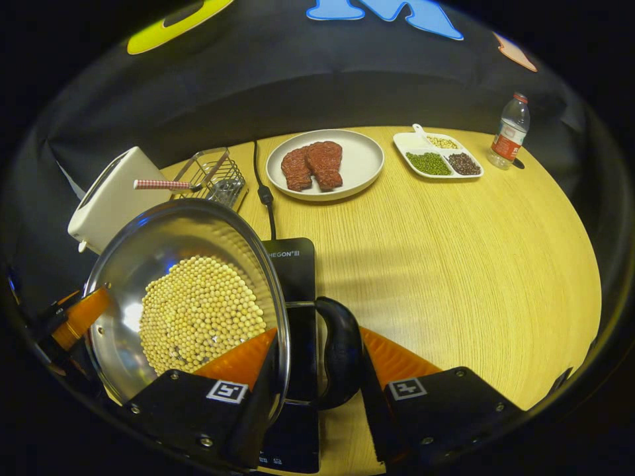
What is the depth value of the surface at <419, 163>? Measure in cm. Tell me briefly.
=> I'd say 33.0 cm.
What's the length of the vector from the surface at <482, 242> to the surface at <449, 151>? Measure in cm. Tell me briefly.
=> ~22.8 cm
How far into the scene is the surface at <242, 190>, counting from the camera? Measure in cm. Tell me briefly.
=> It's about 33.0 cm away.
